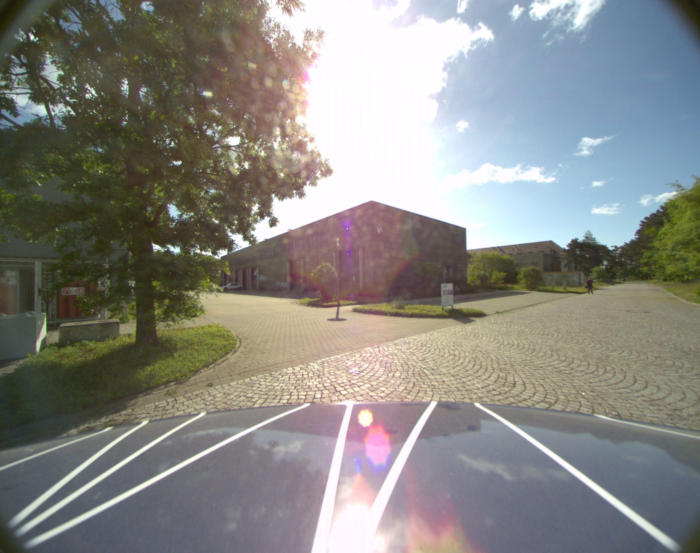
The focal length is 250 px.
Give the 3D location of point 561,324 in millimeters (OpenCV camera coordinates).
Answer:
(7554, 1641, 8828)

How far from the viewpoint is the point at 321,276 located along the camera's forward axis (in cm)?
1804

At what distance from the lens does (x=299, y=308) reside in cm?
1487

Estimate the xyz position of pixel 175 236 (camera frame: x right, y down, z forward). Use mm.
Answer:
(-4266, -1030, 5976)

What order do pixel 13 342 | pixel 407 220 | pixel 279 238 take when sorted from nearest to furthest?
pixel 13 342
pixel 407 220
pixel 279 238

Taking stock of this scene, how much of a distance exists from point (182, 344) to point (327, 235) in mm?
29034

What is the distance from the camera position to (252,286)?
184ft

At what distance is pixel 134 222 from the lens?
15.5 feet

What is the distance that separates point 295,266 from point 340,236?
1310 cm

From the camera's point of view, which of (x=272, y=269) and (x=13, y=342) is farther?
(x=272, y=269)

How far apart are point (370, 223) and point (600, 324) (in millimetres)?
21235

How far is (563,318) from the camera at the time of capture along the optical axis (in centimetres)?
1028

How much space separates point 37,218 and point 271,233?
515 cm

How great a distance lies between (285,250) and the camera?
43.6 m

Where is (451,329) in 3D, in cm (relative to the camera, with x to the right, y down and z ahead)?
(337, 167, 825)

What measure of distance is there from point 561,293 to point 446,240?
50.2ft

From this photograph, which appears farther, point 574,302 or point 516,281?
point 516,281

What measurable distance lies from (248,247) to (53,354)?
4865 mm

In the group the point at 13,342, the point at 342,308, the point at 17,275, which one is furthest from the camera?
the point at 342,308

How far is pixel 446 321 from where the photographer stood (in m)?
9.59

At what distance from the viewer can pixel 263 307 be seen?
1520cm

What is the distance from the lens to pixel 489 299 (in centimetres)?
1959

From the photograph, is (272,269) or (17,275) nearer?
(17,275)
